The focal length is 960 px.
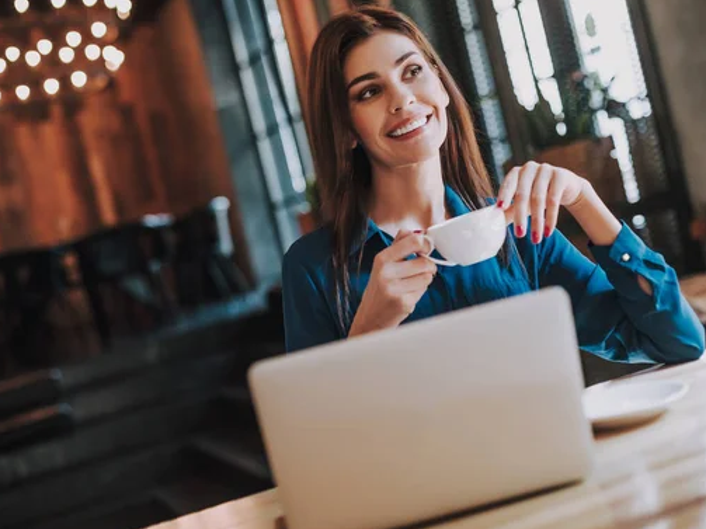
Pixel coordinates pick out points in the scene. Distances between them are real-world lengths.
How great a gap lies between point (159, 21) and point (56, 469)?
216 inches

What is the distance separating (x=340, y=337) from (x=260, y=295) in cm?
705

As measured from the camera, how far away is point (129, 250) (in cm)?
728

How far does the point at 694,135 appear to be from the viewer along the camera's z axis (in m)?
3.81

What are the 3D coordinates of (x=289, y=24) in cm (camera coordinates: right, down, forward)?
(-28, -105, 420)

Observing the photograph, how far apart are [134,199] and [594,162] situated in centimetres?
678

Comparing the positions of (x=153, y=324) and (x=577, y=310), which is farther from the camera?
(x=153, y=324)

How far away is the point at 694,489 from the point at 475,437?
0.19m

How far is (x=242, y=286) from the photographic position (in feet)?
28.0

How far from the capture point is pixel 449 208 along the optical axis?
1.57 m

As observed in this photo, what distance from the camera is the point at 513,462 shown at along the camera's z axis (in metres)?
0.85

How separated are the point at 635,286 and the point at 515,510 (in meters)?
0.59

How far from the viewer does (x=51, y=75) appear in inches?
296

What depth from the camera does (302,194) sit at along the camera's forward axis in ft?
27.8

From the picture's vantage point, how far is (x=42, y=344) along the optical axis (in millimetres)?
7790

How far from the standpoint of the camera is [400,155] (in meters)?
1.44

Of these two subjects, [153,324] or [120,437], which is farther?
[153,324]

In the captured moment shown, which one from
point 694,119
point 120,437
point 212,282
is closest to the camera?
point 694,119

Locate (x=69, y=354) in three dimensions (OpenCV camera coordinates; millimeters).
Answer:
(-2194, 695, 7386)

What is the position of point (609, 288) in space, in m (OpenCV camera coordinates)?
(0.40, 0.04, 1.50)

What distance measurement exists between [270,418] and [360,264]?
2.50 ft

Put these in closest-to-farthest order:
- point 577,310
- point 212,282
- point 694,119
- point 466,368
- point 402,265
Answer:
point 466,368 < point 402,265 < point 577,310 < point 694,119 < point 212,282
